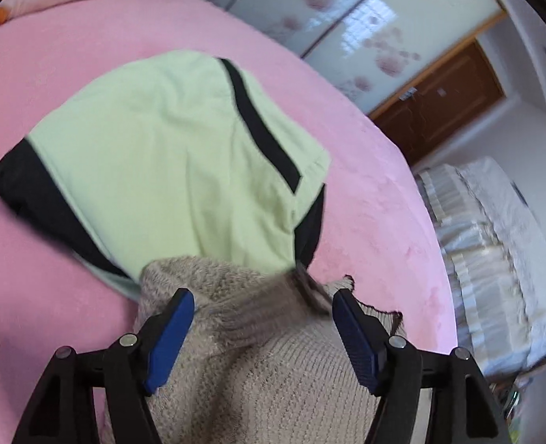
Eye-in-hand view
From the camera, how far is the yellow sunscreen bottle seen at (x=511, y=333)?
not in frame
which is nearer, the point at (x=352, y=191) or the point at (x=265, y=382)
the point at (x=265, y=382)
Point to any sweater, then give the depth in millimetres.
(x=262, y=365), 143 mm
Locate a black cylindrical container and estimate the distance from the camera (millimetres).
no black cylindrical container in this image
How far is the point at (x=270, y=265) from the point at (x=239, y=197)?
59 mm
